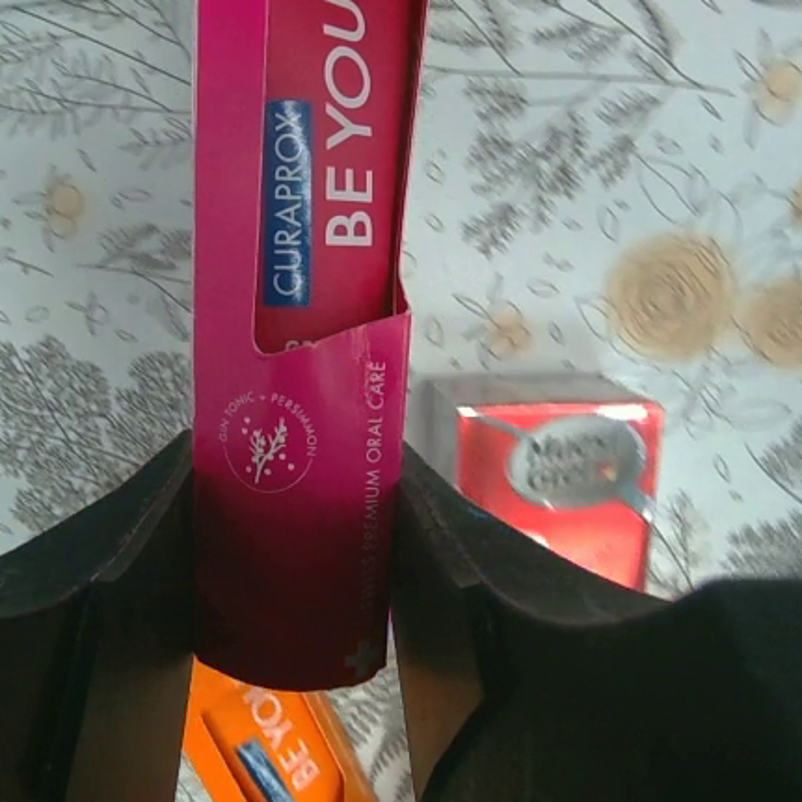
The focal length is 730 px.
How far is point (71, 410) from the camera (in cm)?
23.9
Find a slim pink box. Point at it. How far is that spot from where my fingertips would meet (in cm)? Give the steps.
Where the fingertips would meet: at (293, 452), depth ≈ 14.9 cm
Slim pink box: at (311, 2), depth ≈ 10.6 cm
Ahead = object depth − fingertip depth = 10.6 − 14.9 = -4.3 cm
Right of the fingertips ≈ 0.3 cm
Down from the fingertips ≈ -7.1 cm
Straight-line distance = √(ahead² + right² + down²) = √((-4.3)² + 0.3² + (-7.1)²) = 8.3 cm
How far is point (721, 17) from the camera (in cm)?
21.3
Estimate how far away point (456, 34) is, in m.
0.216
